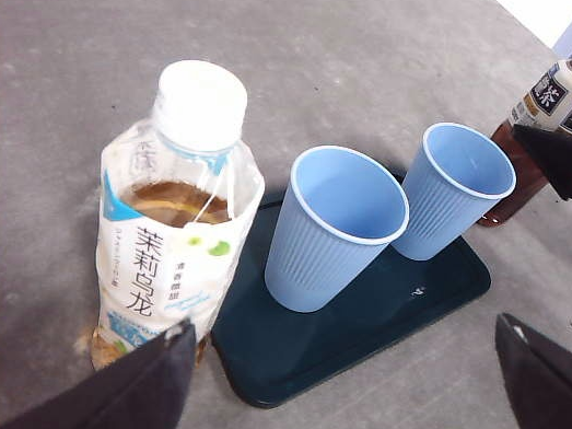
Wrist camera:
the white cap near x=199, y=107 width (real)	3.0 cm
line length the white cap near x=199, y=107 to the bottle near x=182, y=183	3.0 cm
